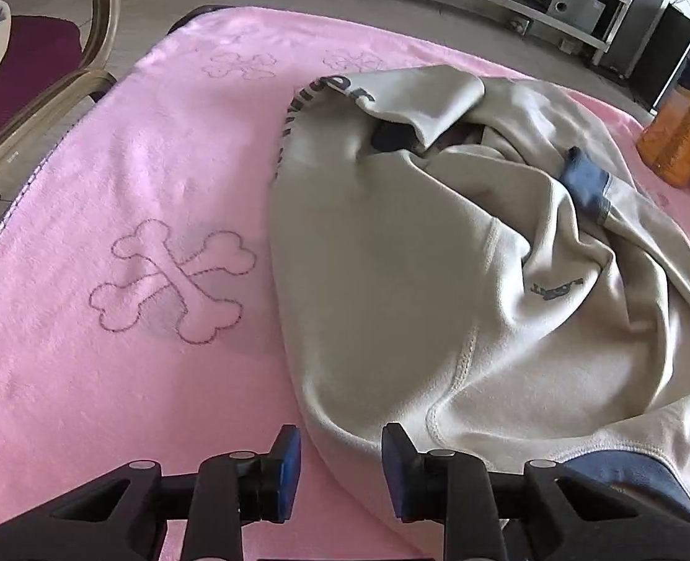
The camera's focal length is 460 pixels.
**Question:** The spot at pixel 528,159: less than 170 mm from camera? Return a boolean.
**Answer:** False

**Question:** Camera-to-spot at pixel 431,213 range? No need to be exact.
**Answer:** Approx. 236 mm.

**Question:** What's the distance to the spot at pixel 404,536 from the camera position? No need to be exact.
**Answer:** Approx. 166 mm.

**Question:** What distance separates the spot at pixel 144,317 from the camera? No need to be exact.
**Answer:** Approx. 213 mm.

